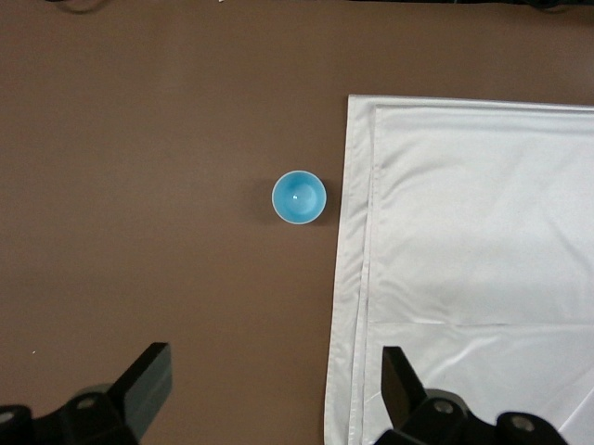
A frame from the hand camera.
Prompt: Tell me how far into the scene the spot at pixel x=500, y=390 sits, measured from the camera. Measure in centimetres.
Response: 59.3 centimetres

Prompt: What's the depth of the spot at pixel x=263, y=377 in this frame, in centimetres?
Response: 60.9 centimetres

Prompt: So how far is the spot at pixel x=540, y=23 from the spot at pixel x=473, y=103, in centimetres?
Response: 16.1 centimetres

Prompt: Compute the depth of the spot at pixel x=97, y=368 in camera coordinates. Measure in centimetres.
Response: 61.8 centimetres

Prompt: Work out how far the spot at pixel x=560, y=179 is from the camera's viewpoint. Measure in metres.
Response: 0.575 metres

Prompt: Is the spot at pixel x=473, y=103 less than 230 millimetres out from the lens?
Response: no

